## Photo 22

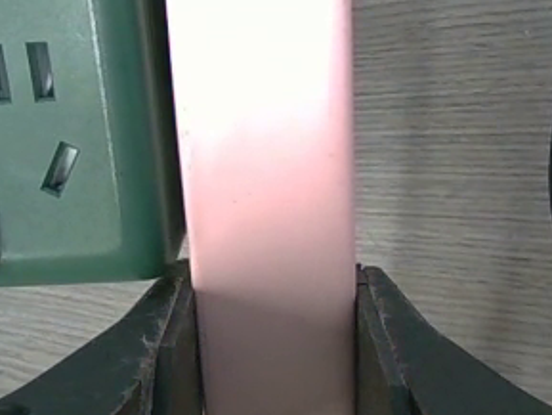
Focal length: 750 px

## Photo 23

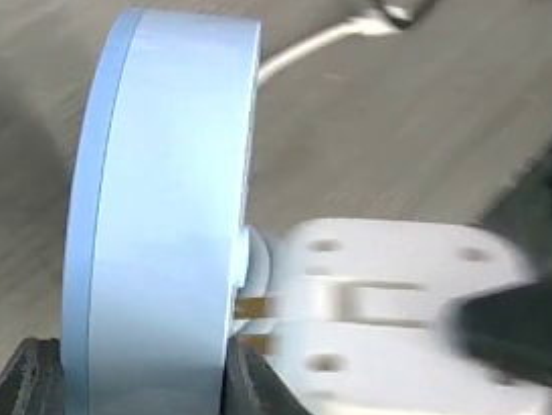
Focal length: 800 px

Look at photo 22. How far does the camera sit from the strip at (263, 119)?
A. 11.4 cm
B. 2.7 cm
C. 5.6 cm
A.
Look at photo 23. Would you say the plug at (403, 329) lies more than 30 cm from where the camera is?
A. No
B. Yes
A.
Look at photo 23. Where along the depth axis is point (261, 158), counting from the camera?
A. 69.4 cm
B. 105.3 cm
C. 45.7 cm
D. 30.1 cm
D.
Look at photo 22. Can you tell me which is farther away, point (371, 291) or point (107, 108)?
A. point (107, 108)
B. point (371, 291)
B.
